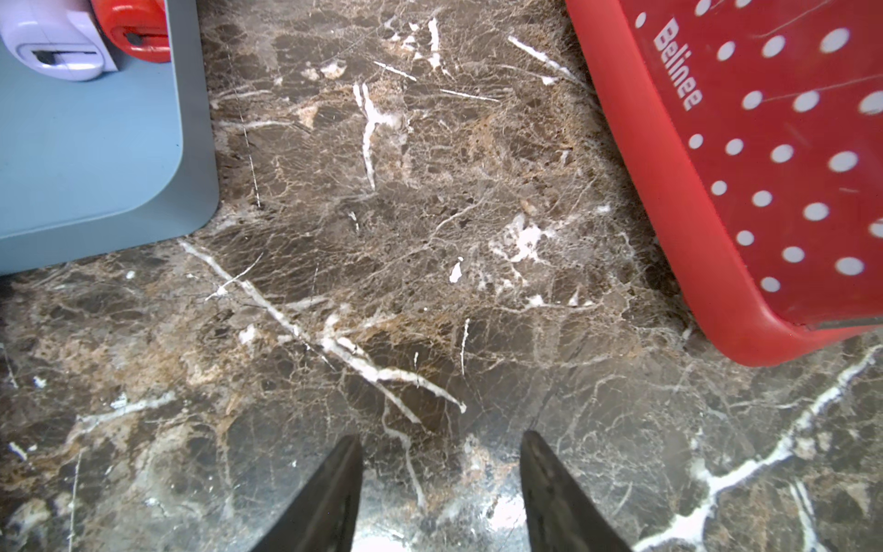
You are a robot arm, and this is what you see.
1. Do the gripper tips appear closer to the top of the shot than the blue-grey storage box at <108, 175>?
No.
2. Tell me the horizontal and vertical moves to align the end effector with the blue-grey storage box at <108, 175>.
184 mm left and 57 mm up, roughly.
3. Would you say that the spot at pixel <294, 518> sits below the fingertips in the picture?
Yes.
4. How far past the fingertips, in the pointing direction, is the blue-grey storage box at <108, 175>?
110 mm more.
